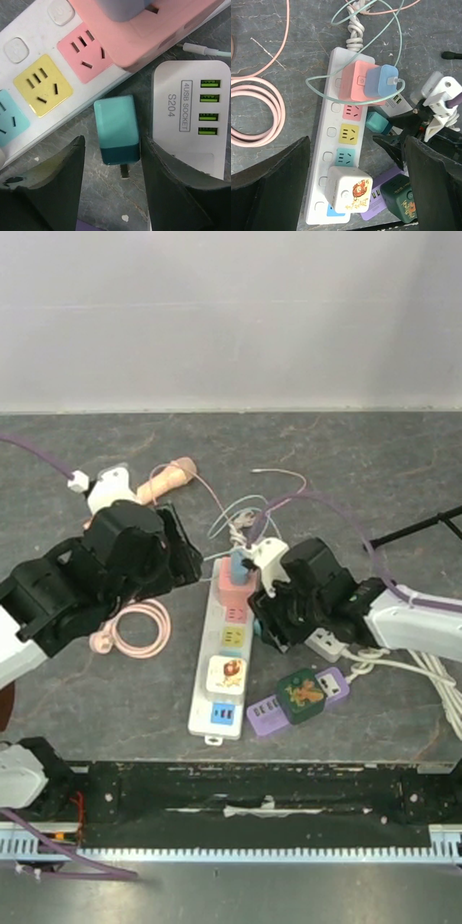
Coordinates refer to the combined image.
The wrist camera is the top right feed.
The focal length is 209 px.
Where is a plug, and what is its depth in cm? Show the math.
Pixel: (378, 123)
Opposite edges: (366, 116), (389, 132)
Apparent size = sqrt((389 - 366)^2 + (132 - 116)^2) = 28 px
Physical size: about 5.1 cm
Distance from the camera = focal length * physical size / apparent size = 209 * 5.1 / 28 = 38.1 cm
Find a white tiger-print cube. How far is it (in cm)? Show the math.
Pixel: (348, 188)
Opposite edges: (347, 213), (350, 166)
Apparent size = sqrt((350 - 347)^2 + (213 - 166)^2) = 47 px
Physical size: about 6.8 cm
Distance from the camera = focal length * physical size / apparent size = 209 * 6.8 / 47 = 30.2 cm
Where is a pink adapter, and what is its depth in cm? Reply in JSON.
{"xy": [353, 81], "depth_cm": 30.1}
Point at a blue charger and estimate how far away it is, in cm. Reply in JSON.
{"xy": [382, 81], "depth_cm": 26.9}
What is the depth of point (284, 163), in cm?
9.6
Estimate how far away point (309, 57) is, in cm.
36.3
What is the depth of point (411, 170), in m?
0.13
